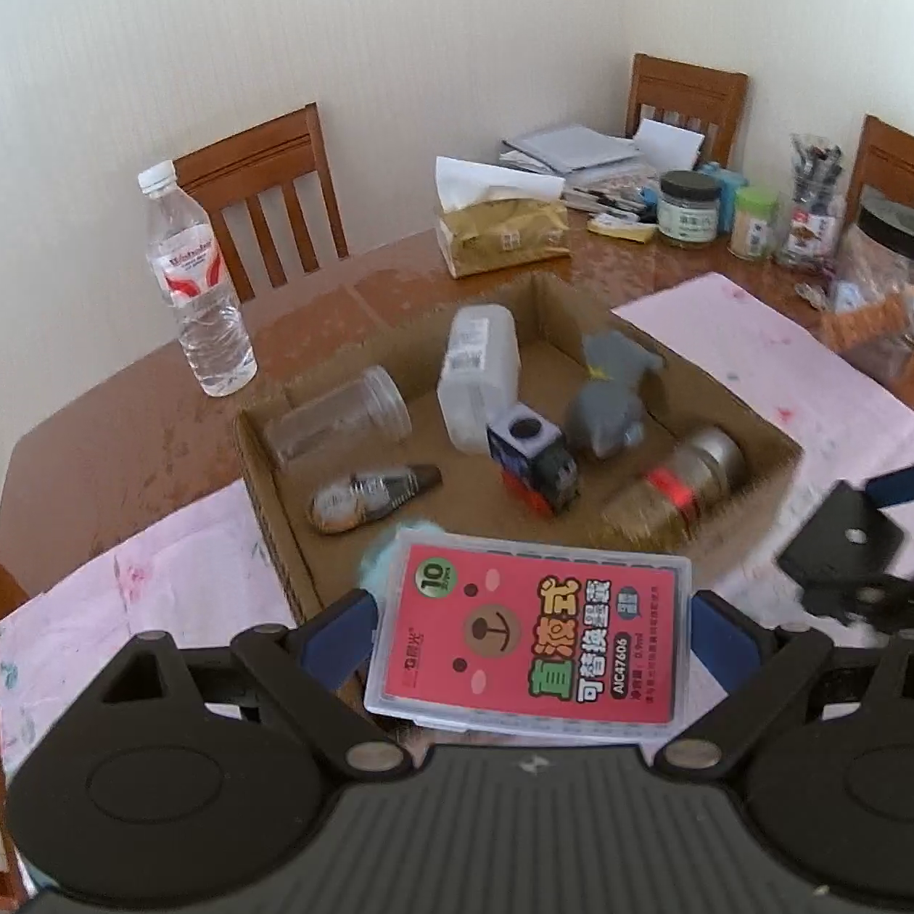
1. To reach the spice jar seen at column 677, row 482, does the red label seen at column 532, row 635 need to go left or right, judging by the image?
right
2. Which side is the spice jar seen at column 677, row 482 on compared to the gold tissue pack seen at column 504, row 228 in the image, right or left?
right
3. Hey, in this wrist-cam shot, is the grey toy seen at column 604, row 402 down or up from the gold tissue pack seen at column 504, row 228?
down
4. Direction check: does moving the toy train seen at column 532, row 460 to the spice jar seen at column 677, row 482 mean going left or right in the image?
right
